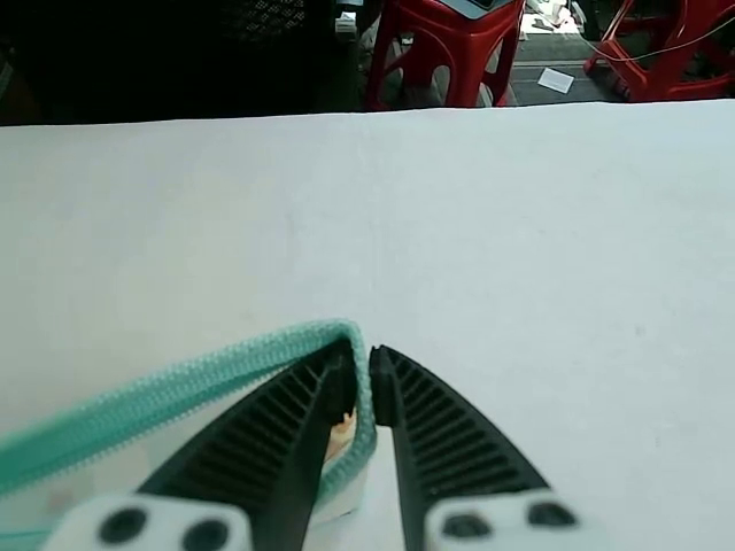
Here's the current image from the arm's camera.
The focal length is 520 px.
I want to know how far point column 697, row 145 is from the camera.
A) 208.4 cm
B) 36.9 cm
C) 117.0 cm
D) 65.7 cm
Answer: B)
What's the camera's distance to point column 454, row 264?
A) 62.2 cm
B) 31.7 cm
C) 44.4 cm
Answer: B)
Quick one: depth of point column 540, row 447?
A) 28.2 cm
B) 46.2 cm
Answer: A)
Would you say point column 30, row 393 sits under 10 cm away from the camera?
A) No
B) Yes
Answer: A)
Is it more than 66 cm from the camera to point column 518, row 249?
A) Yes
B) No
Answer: B)
